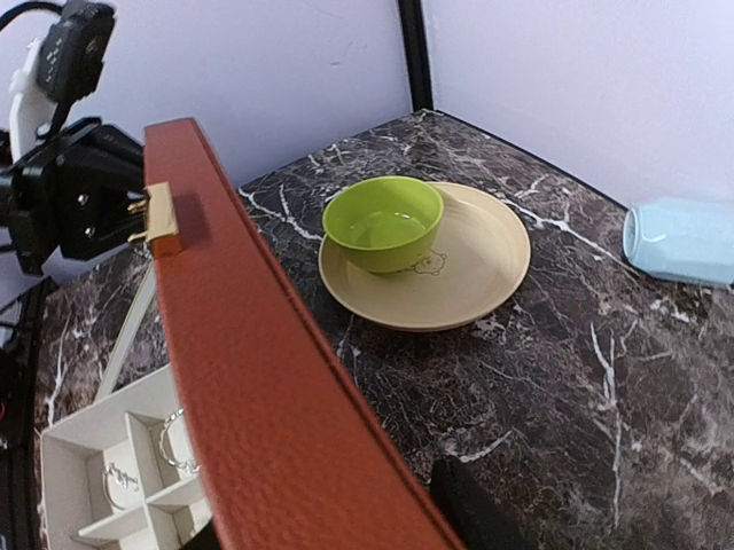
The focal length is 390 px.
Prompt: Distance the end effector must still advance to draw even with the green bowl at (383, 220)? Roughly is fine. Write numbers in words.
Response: Thirty-three centimetres.

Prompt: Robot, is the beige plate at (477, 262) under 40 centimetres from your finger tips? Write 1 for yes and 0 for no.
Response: 1

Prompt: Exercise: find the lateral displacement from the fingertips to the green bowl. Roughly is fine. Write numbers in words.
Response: Right: three centimetres.

